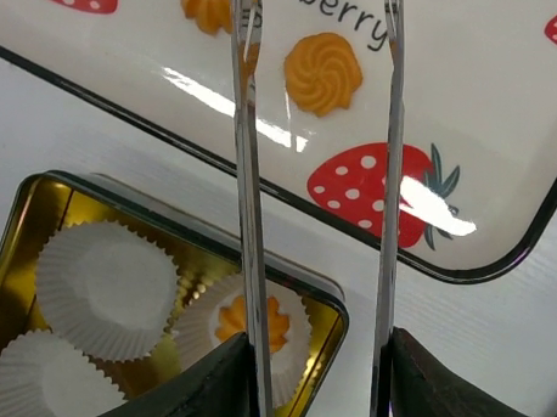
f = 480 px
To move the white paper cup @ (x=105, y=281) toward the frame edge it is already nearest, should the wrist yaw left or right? right
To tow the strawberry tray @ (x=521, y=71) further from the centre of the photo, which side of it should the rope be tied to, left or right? right
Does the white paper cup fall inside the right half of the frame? no
